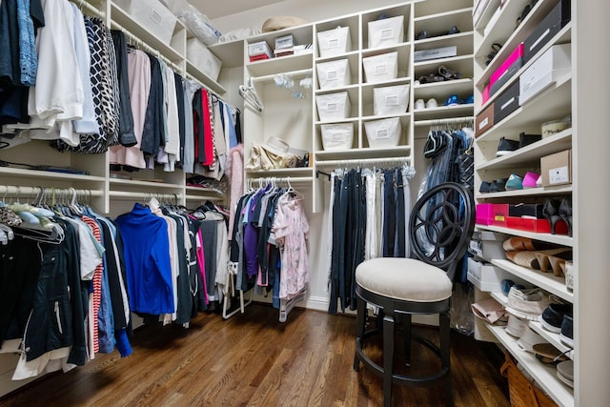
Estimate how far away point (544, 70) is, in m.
0.788
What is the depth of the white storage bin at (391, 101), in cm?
176.6
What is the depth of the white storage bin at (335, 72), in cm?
190.0
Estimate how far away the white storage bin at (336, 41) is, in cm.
189.0
